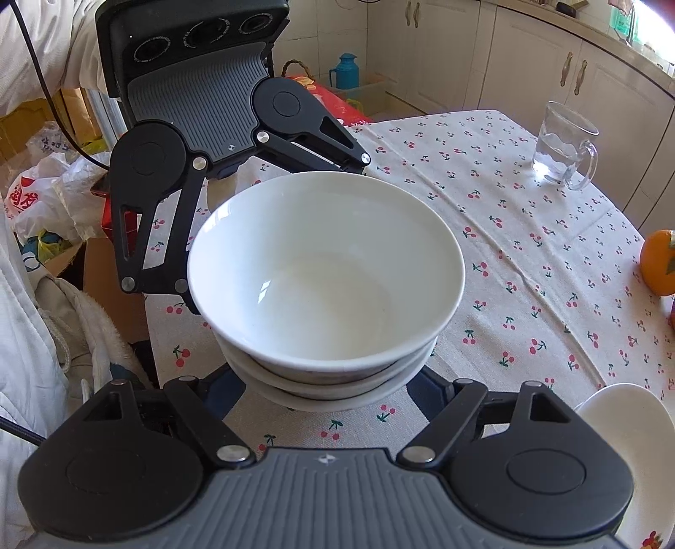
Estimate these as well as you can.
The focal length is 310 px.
Question: Distance from pixel column 571, row 376 to pixel column 341, row 379 (inches)?
Answer: 8.4 inches

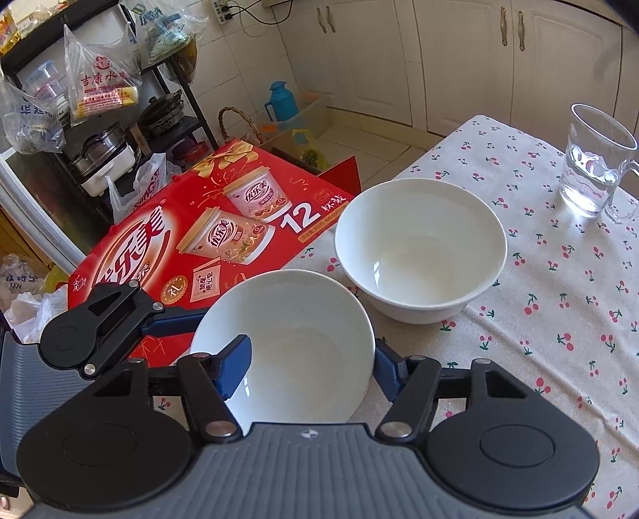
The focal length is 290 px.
Question: Distance from pixel column 119, row 177 to pixel column 529, row 171 (inches)?
Answer: 45.6 inches

